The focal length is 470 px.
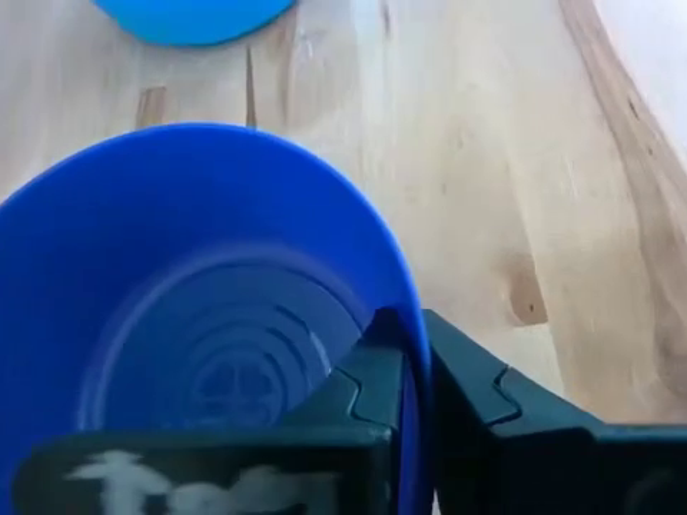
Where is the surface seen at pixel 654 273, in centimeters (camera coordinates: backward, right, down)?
(-12.6, 8.9, 0.5)

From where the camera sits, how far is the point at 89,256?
13.6cm

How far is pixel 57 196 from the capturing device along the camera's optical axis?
4.96 inches

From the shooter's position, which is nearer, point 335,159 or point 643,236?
point 643,236

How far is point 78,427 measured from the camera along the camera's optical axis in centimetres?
13.5

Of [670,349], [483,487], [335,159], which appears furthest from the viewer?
[335,159]

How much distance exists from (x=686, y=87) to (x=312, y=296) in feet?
0.456

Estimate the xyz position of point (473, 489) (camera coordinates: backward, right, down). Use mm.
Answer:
(-65, 19, 33)

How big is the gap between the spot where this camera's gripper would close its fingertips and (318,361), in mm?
37

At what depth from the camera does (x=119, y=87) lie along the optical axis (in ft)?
0.617

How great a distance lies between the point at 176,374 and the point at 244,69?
114 mm

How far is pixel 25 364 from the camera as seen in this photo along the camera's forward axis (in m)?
0.128

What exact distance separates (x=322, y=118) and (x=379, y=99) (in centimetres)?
2.1

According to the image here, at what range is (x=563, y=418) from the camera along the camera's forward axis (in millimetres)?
58

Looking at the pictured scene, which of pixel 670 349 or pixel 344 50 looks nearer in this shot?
pixel 670 349

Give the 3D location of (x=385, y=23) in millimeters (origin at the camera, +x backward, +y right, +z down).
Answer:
(-176, 16, -89)

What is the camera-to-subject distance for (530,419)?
0.059 meters

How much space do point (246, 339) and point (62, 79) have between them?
0.463 ft

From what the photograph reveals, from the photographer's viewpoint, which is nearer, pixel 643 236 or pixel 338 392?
pixel 338 392

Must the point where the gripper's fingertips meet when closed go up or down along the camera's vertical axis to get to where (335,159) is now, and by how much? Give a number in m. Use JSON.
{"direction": "up", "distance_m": 0.051}

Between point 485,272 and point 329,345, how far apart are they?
0.165ft

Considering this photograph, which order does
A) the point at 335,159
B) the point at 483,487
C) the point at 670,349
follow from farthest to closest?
1. the point at 335,159
2. the point at 670,349
3. the point at 483,487

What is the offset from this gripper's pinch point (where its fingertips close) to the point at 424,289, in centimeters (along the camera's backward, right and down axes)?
(-2.9, 0.6, -0.9)

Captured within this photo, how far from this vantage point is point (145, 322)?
14.5cm

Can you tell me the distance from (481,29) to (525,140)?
0.051m

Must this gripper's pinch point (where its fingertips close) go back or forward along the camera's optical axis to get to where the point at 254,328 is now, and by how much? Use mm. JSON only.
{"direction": "forward", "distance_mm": 31}

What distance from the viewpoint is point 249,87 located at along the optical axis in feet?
0.578
